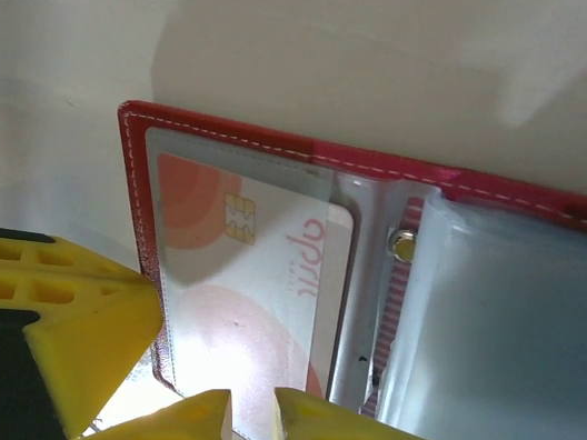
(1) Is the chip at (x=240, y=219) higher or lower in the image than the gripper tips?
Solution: higher
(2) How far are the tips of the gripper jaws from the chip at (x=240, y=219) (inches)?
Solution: 1.7 inches
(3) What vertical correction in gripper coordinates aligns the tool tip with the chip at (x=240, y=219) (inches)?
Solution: up by 1.4 inches
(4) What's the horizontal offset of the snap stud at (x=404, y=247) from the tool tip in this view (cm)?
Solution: right by 2.7 centimeters
